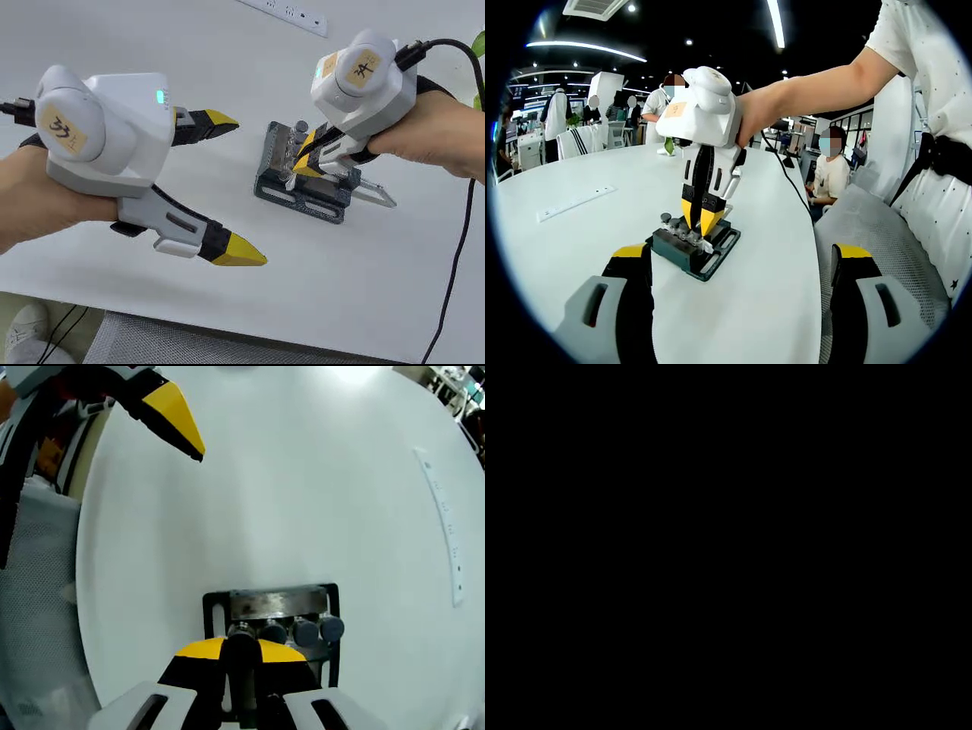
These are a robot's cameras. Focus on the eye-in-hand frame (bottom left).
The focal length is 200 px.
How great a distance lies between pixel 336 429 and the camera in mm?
235

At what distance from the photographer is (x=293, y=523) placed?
20.5cm

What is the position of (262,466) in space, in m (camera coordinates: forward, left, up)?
(0.219, -0.023, 0.095)

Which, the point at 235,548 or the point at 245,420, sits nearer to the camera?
the point at 235,548

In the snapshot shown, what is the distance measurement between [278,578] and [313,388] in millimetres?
341

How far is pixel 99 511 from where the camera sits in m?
0.212

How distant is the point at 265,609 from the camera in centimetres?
14.6

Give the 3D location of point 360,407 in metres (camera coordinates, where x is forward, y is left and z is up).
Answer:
(0.251, -0.221, 0.261)

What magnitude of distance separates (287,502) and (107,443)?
300 mm

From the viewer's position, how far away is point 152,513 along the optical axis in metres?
0.209

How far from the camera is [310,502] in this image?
21.0 centimetres

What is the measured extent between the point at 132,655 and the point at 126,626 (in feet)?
0.116

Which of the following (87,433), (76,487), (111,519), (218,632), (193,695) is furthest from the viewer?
(87,433)

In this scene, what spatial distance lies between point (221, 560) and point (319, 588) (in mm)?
98

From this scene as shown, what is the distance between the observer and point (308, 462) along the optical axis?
0.221 metres

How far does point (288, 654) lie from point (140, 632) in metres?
0.170

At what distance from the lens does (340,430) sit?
235 mm

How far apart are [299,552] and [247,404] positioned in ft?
0.760

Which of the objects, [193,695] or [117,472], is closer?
[193,695]

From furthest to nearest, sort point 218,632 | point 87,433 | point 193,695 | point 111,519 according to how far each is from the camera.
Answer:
point 87,433 → point 111,519 → point 218,632 → point 193,695

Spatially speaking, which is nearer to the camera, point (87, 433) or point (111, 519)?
point (111, 519)

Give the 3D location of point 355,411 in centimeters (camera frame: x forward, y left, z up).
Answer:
(24.7, -20.3, 24.3)

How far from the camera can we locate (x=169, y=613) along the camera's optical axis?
187mm
